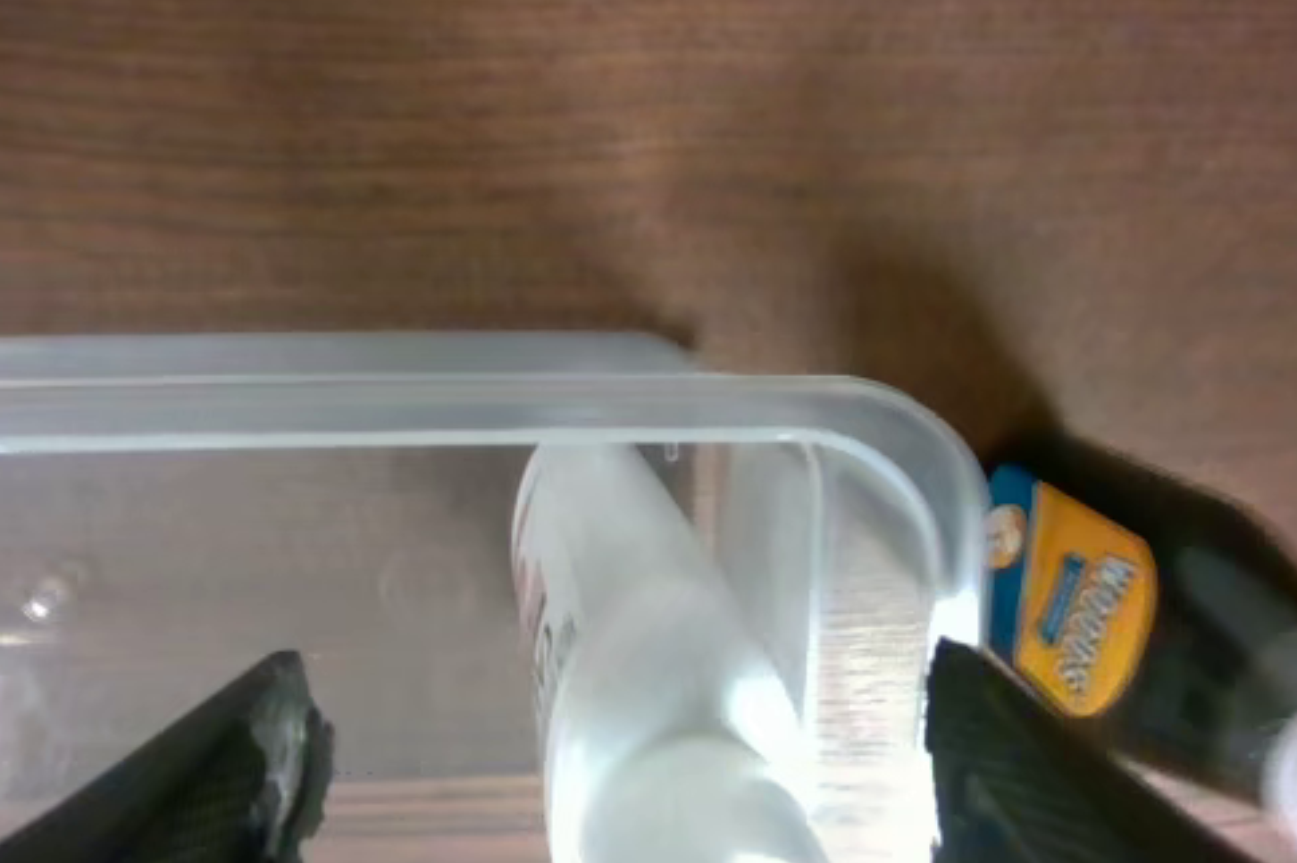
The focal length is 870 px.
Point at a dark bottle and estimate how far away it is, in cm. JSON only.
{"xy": [1167, 628], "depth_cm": 14.3}
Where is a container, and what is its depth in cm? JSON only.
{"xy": [60, 521], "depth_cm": 19.3}
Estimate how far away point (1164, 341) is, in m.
0.20
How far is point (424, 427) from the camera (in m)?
0.10
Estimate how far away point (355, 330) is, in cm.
18.9
